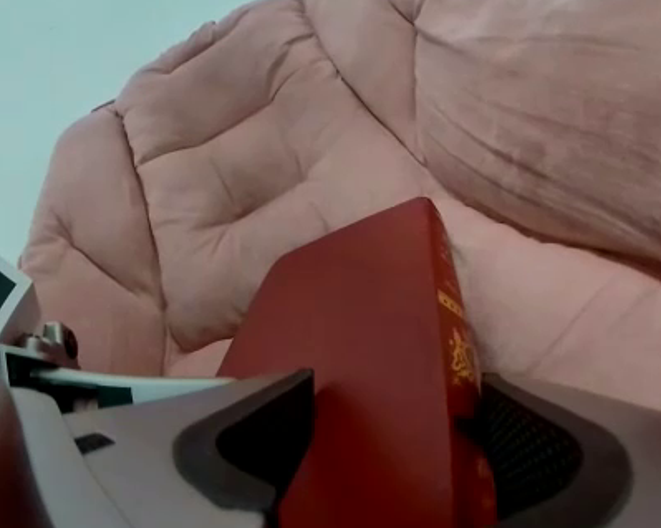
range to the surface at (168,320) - 28.3 centimetres
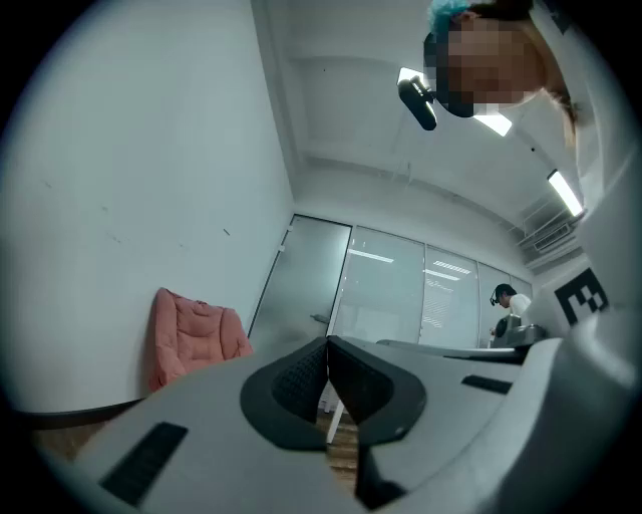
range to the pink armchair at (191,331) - 68.1 centimetres
